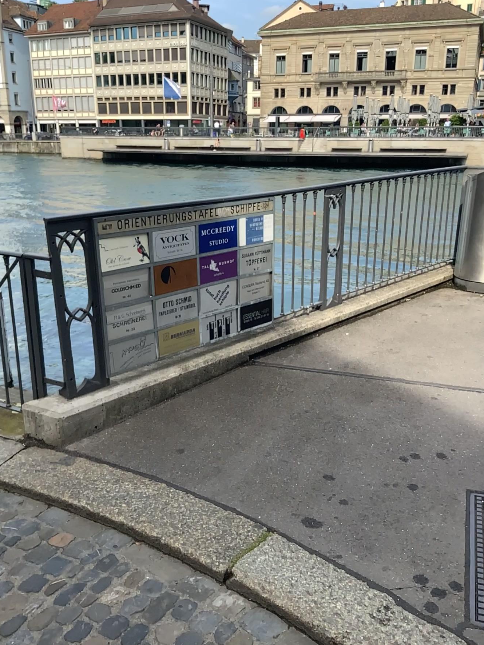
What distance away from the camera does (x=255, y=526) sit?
96.4 inches

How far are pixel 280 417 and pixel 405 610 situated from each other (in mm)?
1411

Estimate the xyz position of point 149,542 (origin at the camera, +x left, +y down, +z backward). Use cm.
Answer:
(38, 91, -243)

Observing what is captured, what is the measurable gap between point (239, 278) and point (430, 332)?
1.59 meters

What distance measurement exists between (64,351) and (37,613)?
141 centimetres

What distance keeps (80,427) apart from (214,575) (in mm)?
1318

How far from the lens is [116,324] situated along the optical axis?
132 inches

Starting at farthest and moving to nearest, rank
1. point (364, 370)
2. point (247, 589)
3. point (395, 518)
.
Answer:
point (364, 370) > point (395, 518) > point (247, 589)

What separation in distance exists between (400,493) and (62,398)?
184 cm

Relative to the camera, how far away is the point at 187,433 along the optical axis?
316 centimetres

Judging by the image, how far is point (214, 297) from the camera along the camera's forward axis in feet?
12.6

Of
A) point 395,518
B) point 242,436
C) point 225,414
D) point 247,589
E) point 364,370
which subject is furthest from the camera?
point 364,370

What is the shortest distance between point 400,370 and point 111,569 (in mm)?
2276

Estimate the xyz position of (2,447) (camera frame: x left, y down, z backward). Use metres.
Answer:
(1.29, 0.67, -3.14)

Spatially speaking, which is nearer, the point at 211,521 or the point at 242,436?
the point at 211,521

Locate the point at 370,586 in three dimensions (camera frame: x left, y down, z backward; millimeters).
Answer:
(-461, 947, -2113)

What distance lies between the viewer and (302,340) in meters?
4.38

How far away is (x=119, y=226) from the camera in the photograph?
3.20m

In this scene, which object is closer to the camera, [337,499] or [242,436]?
[337,499]

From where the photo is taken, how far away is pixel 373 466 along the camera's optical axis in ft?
9.28

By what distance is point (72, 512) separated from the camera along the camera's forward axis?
8.65 ft

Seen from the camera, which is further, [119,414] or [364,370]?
[364,370]

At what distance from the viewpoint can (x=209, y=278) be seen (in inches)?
148
